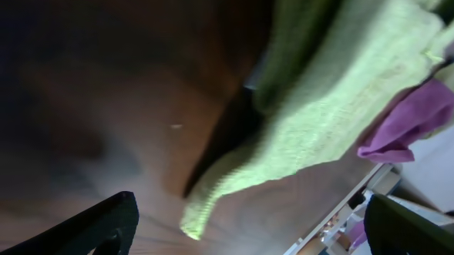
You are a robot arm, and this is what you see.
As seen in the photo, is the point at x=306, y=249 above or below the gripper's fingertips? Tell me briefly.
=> In the photo, the point at x=306, y=249 is below the gripper's fingertips.
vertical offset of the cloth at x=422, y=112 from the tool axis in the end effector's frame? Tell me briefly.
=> Go 10.6 centimetres down.
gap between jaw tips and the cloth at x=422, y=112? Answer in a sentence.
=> The Euclidean distance from the gripper fingertips to the cloth at x=422, y=112 is 43.9 centimetres.
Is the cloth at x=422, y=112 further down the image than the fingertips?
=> No.
